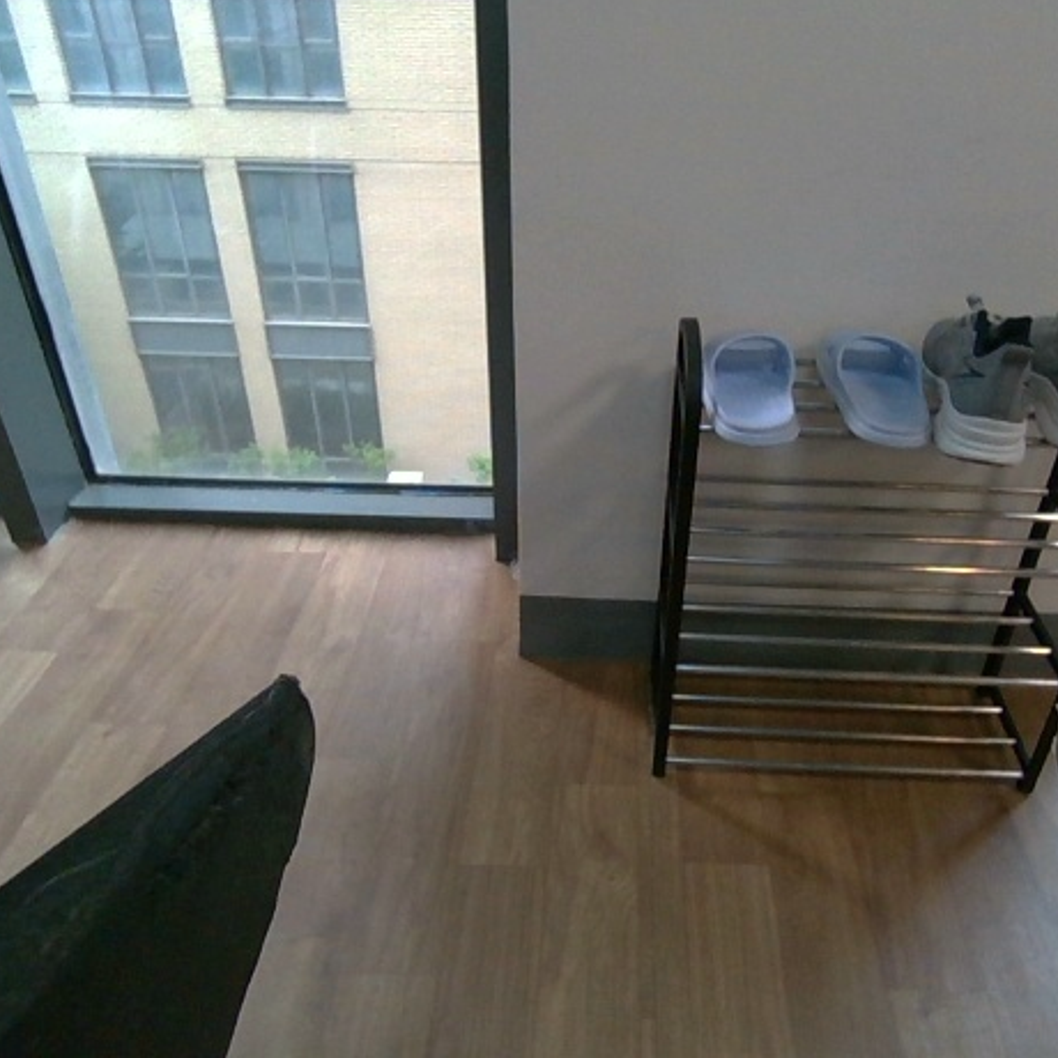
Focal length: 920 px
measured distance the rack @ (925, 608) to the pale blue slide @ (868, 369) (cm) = 42.9
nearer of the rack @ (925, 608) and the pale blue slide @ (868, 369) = pale blue slide
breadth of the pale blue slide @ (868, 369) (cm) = 9.3
